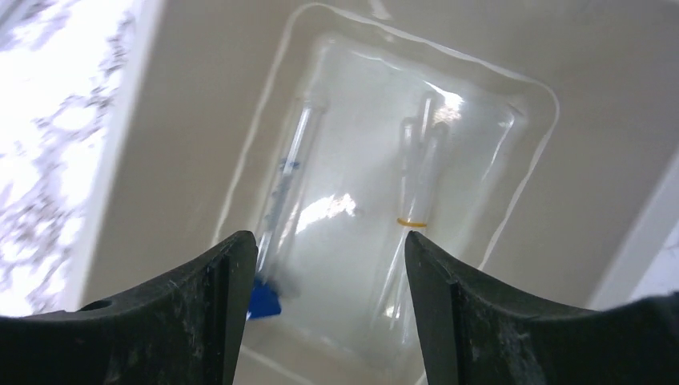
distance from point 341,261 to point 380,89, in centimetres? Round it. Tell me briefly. About 14 centimeters apart.
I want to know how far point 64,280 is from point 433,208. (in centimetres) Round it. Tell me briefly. Best guess: 38 centimeters.
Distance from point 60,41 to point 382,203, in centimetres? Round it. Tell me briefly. Estimated: 34 centimeters.
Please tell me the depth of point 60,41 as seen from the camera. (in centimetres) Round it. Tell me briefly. Roughly 32 centimeters.
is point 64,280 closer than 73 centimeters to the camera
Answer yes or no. Yes.
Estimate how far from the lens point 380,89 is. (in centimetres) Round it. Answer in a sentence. The depth is 27 centimeters.
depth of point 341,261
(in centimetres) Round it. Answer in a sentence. I'd estimate 29 centimeters.
